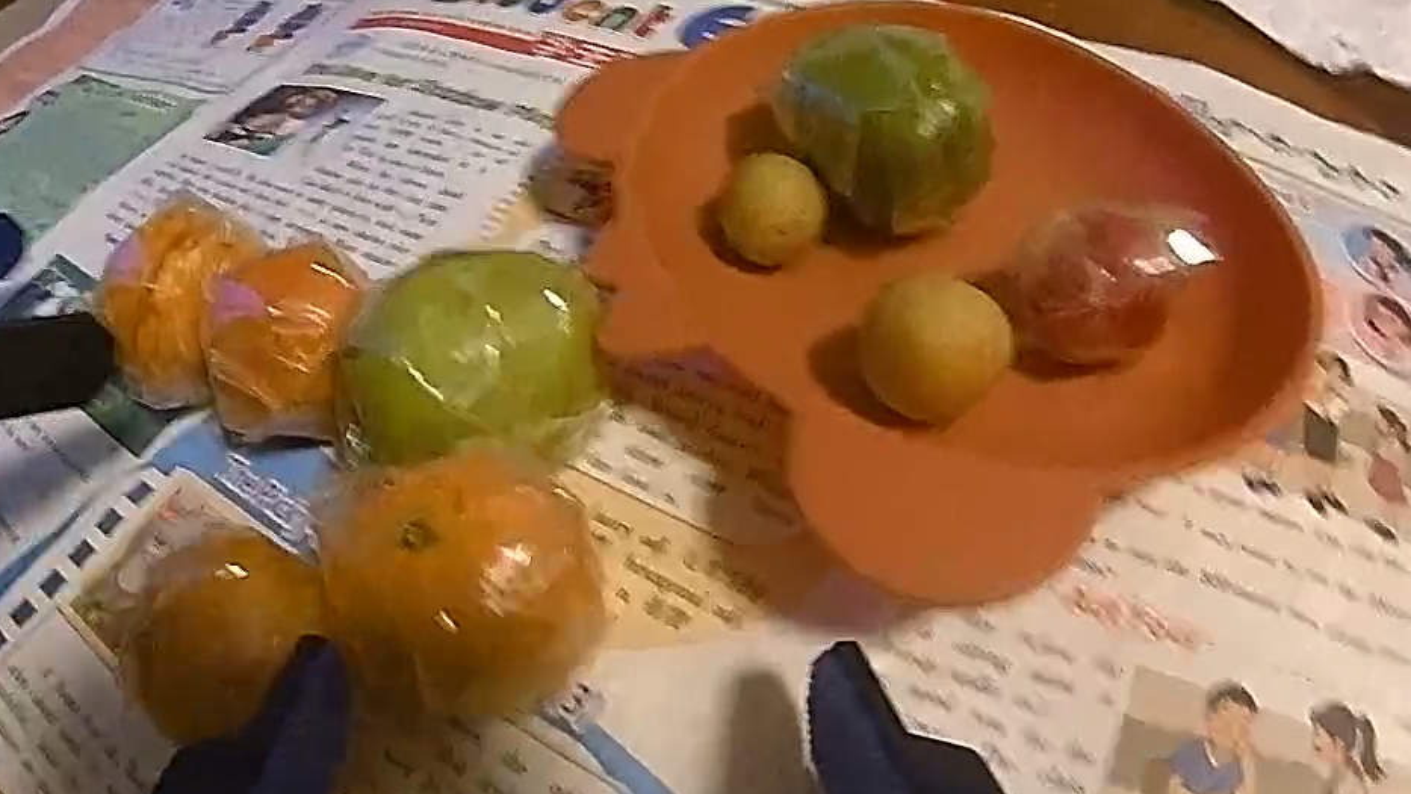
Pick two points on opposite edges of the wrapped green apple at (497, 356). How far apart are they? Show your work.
True size ≈ 4.4 cm
Endpoints: (339, 358), (597, 356)
Apparent size = √((597 − 339)² + (358 − 356)²) = 258 px
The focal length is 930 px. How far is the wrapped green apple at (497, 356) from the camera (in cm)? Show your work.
Distance = focal length × true size / apparent size = 930 × 4.4 / 258 = 15.9 cm
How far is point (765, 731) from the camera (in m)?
0.133
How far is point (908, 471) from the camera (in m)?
0.126
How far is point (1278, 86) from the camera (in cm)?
21.6
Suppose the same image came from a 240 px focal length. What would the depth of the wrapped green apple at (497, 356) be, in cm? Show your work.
Distance = focal length × true size / apparent size = 240 × 4.4 / 258 = 4.1 cm
